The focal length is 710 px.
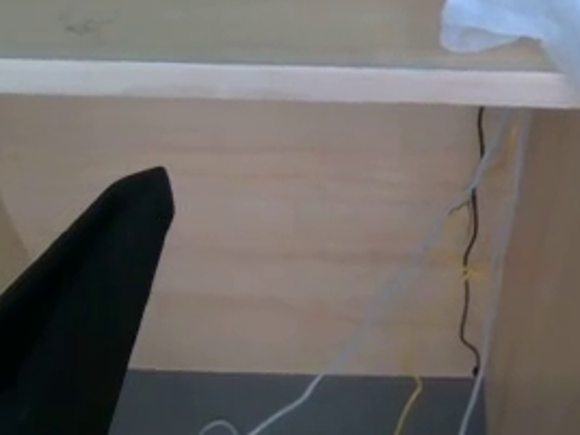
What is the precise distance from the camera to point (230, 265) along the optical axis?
1.110 meters

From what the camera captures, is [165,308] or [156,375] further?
[156,375]

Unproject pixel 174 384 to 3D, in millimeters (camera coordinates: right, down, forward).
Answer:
(-198, 295, 1306)

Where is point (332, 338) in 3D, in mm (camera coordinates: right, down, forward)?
(74, 205, 1207)

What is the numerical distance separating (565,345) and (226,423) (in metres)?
0.716

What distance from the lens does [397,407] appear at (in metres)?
1.208

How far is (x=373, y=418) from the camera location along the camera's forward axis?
120.4cm

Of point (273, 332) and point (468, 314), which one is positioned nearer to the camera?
point (468, 314)

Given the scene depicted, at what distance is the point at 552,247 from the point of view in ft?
2.389

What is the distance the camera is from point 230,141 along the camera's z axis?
95.0 centimetres

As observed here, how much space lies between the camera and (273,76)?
326 millimetres

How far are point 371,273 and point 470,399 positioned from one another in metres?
0.315

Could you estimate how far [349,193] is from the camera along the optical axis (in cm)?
98.3

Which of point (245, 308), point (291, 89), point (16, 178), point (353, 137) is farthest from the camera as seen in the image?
point (245, 308)

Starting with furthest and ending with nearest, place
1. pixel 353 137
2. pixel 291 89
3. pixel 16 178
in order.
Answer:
pixel 16 178, pixel 353 137, pixel 291 89

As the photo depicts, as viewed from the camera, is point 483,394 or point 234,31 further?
point 483,394

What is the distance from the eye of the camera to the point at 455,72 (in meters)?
0.310

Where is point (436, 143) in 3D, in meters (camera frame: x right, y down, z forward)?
(0.188, -0.094, 0.904)

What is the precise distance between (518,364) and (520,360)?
0.058 feet

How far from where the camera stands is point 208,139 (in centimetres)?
95.1

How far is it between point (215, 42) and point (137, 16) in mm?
49

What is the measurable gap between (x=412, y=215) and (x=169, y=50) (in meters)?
0.695

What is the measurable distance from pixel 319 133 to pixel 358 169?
77 millimetres
